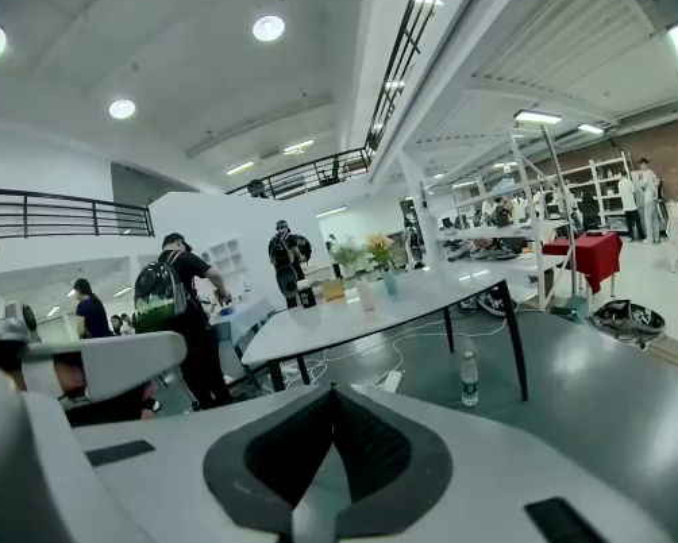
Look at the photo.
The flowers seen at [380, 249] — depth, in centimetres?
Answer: 91.7
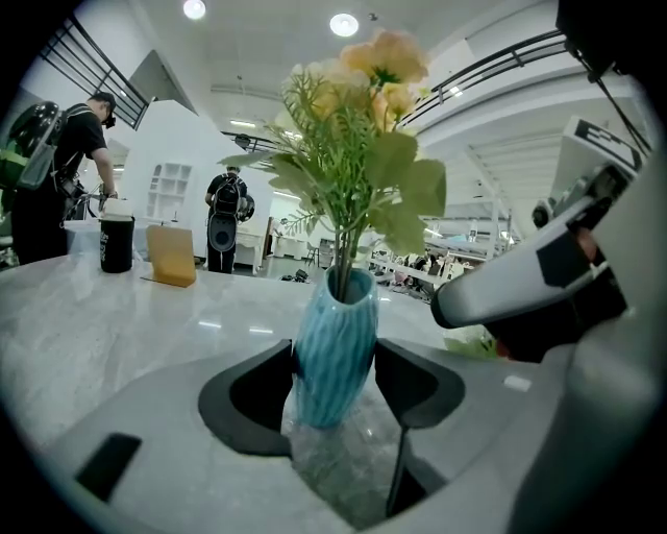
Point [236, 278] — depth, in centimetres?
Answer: 37.9
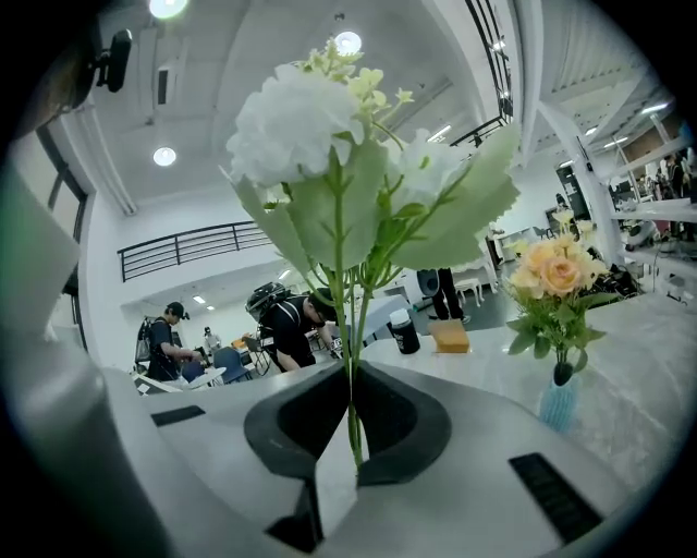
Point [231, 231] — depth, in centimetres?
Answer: 374.2
